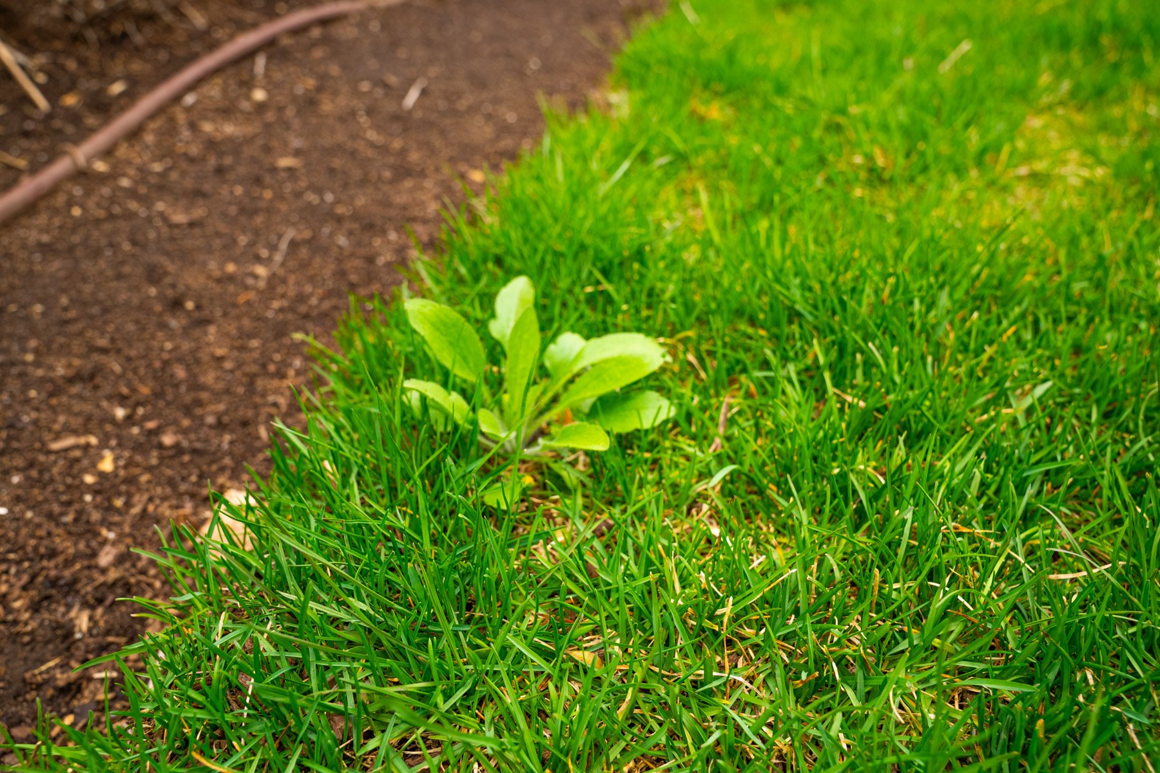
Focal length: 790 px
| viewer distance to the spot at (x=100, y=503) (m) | 0.46 |
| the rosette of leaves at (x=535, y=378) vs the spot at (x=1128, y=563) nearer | spot at (x=1128, y=563) |
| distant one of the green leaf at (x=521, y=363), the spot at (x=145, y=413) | spot at (x=145, y=413) |
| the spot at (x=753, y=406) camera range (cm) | 48 |
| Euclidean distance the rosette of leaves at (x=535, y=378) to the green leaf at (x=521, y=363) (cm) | 4 |
